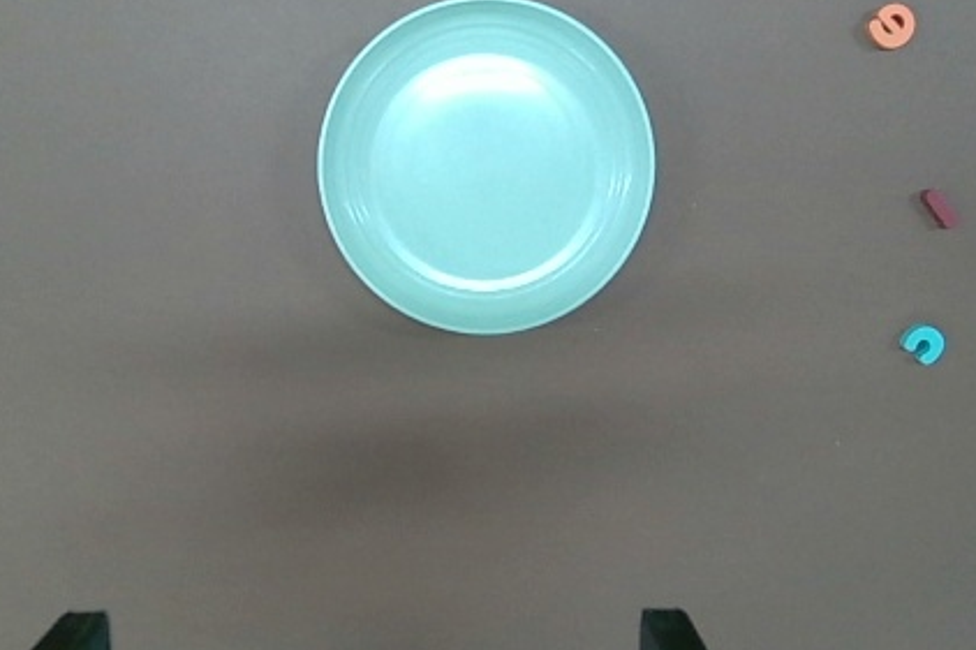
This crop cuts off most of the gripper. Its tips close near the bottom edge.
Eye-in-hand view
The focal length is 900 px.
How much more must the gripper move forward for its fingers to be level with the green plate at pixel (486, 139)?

Approximately 39 cm

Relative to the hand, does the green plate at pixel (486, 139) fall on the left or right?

Right

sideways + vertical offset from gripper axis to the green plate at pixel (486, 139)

Right by 4 cm, up by 12 cm

